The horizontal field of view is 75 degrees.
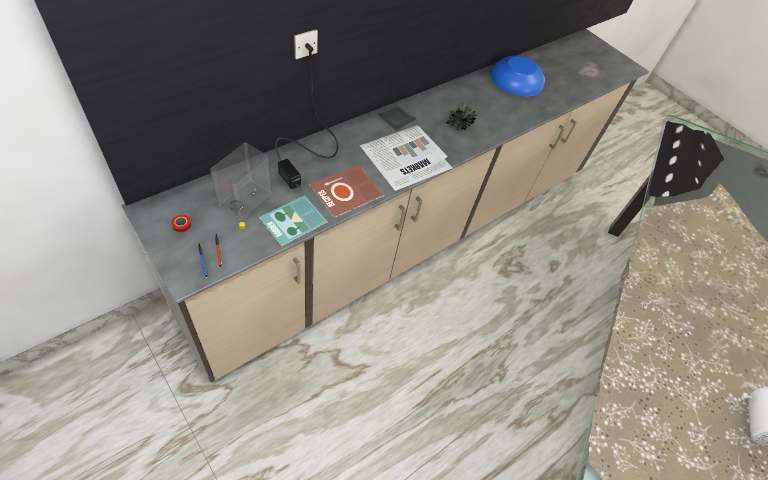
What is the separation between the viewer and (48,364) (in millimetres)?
2202

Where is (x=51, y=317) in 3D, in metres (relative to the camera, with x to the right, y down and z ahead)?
(-1.378, 0.321, 2.093)

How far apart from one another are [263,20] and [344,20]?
31.4cm

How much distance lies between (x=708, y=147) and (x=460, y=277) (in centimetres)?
136.3

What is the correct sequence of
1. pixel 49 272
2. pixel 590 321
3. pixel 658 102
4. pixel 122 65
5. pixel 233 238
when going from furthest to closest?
pixel 658 102 > pixel 590 321 > pixel 49 272 > pixel 233 238 > pixel 122 65

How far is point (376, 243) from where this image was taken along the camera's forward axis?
217.7cm

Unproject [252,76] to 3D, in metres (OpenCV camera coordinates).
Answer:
(-0.436, -0.542, 1.674)

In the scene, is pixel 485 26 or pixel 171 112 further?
pixel 485 26

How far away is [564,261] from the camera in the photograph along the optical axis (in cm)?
289.0

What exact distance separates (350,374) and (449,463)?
0.577 m

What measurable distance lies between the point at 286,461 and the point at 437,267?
1233 millimetres

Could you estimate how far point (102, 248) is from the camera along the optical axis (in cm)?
199.6

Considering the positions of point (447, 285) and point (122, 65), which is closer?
point (122, 65)

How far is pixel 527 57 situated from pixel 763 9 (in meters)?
1.946

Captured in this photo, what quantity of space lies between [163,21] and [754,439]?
84.39 inches

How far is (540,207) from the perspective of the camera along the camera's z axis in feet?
10.235

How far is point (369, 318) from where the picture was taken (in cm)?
252.4

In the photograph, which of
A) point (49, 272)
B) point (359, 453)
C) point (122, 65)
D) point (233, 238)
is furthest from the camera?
point (359, 453)

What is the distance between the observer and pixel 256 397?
2.226m

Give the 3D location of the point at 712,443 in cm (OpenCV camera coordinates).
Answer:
(102.2, 63.3, 157.0)

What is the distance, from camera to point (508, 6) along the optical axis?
7.391 feet

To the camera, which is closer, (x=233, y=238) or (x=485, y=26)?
(x=233, y=238)

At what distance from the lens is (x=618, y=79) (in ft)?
8.431
